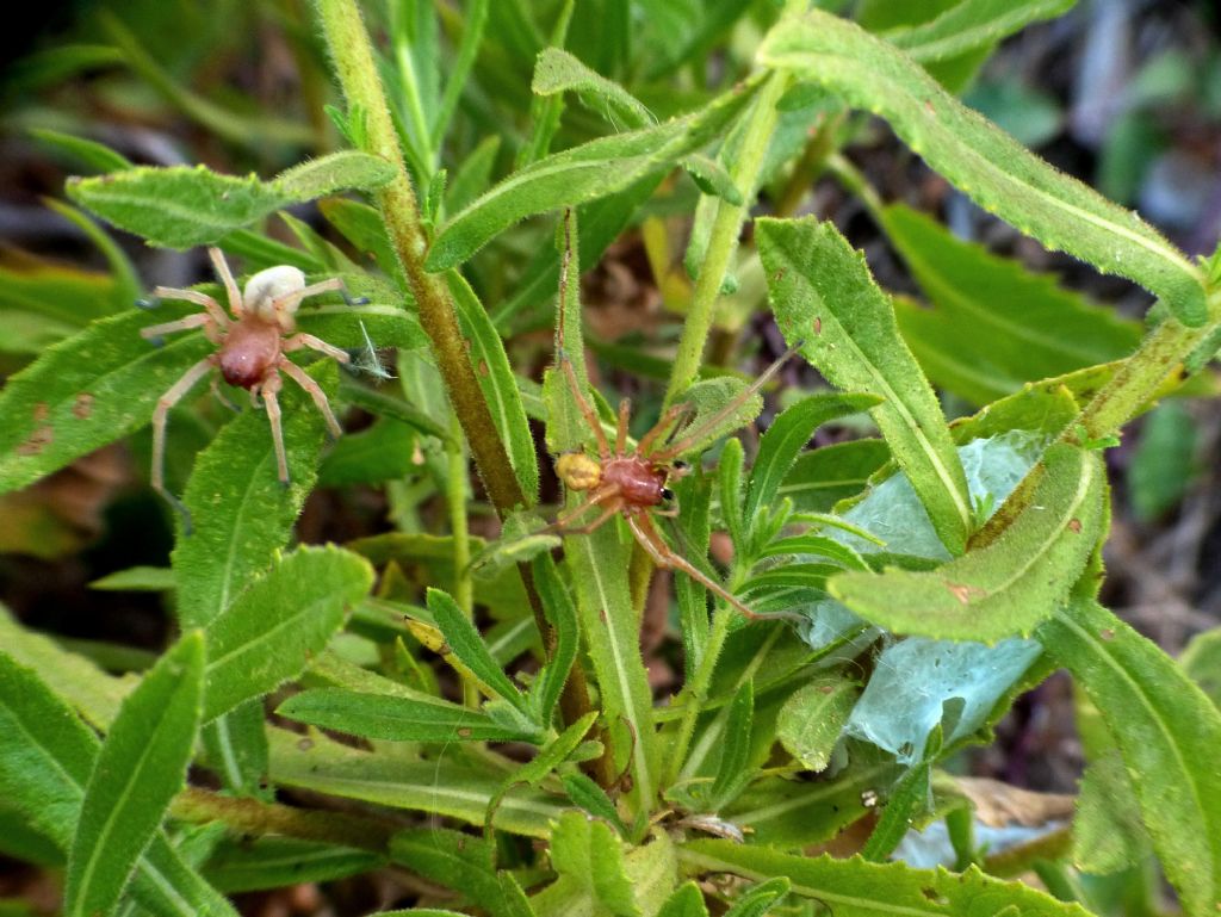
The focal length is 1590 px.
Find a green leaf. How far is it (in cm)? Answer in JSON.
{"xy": [985, 156], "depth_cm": 14.0}
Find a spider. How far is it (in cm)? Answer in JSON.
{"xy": [643, 475], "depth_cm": 16.2}
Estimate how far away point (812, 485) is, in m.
0.172
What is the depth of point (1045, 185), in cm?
14.4
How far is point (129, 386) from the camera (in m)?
0.157
